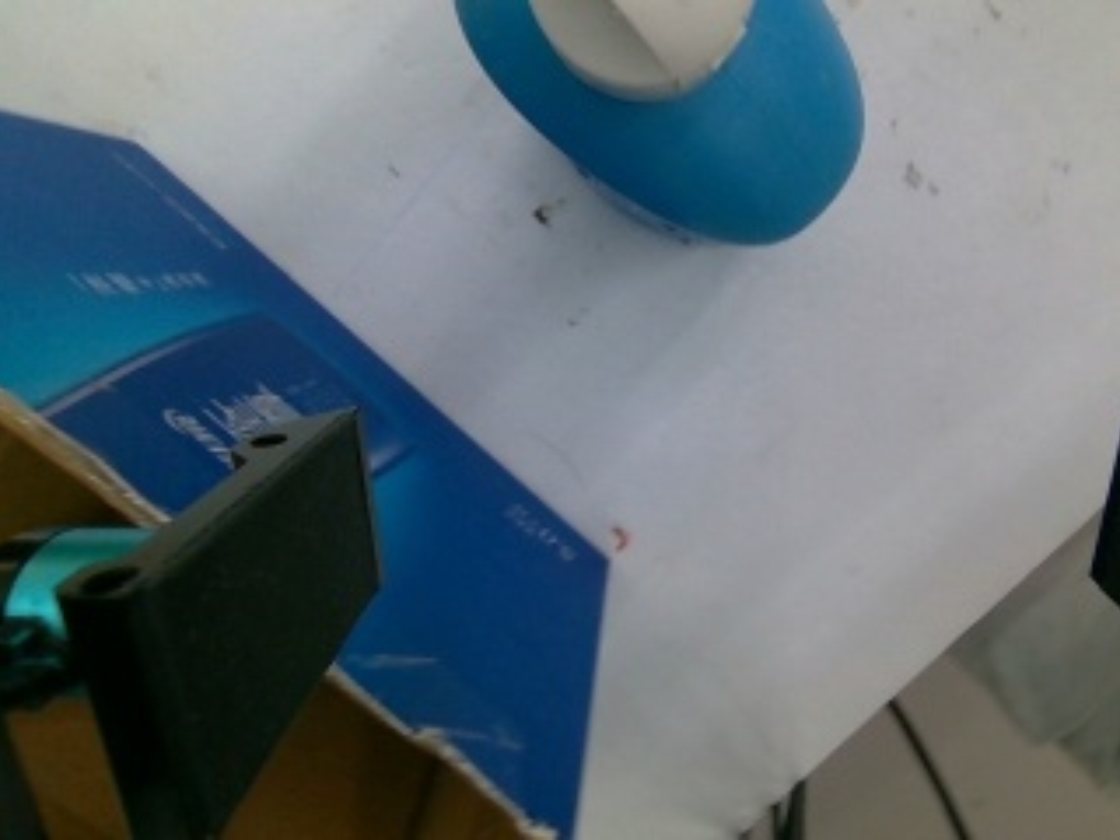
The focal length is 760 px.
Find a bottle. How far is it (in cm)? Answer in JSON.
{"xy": [680, 106], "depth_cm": 12.1}
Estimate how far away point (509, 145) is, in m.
0.286
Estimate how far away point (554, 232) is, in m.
0.293
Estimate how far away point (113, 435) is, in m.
0.154
